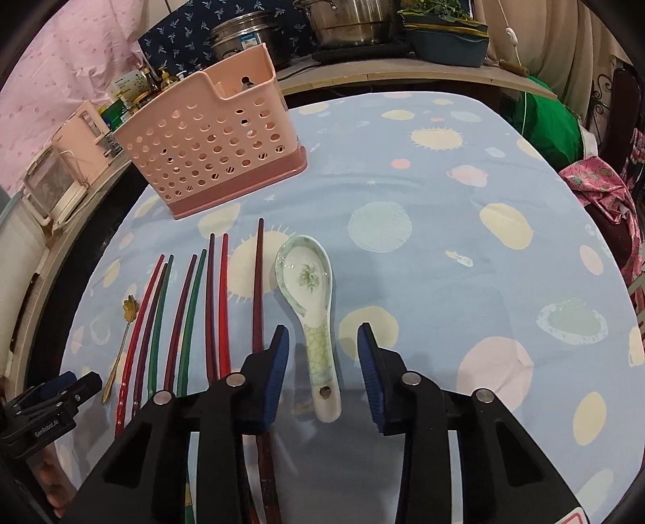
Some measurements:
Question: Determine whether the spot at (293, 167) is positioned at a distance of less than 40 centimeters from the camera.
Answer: yes

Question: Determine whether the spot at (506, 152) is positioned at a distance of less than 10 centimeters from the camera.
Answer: no

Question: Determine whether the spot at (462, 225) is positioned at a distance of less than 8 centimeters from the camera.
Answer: no

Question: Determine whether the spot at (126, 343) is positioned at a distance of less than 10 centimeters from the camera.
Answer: no

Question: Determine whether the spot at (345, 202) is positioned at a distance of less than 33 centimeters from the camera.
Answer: yes

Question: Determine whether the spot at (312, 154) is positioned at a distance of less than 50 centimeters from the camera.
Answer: yes

